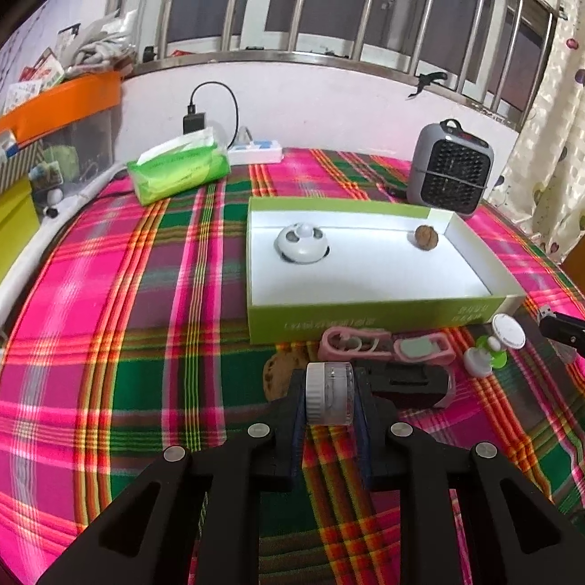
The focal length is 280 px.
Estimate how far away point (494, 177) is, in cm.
67.8
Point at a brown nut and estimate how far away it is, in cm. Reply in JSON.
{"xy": [426, 236], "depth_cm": 27.6}
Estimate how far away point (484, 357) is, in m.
0.176
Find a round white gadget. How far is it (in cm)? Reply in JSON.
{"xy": [299, 242], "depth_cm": 23.1}
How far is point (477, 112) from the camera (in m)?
0.517
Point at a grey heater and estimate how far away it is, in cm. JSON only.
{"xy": [452, 165], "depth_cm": 31.0}
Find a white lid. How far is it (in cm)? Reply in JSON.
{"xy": [509, 332], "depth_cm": 17.8}
